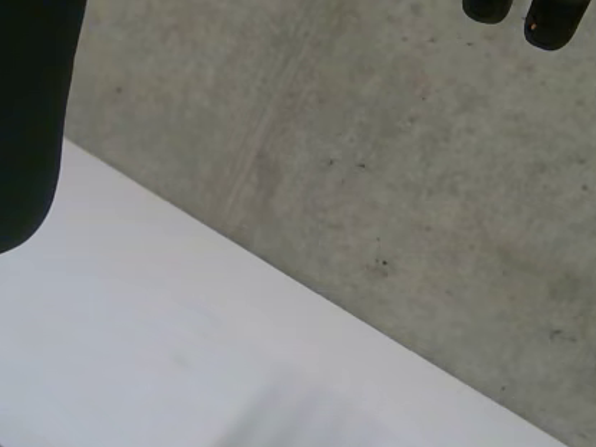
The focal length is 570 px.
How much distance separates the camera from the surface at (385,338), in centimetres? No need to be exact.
68 cm, roughly.
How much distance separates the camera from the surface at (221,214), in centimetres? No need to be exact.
73 cm, roughly.
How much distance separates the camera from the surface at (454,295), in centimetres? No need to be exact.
65 cm, roughly.
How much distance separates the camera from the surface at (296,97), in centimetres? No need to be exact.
67 cm, roughly.
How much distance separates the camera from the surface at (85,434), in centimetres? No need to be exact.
38 cm, roughly.
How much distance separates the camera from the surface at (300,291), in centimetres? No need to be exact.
69 cm, roughly.
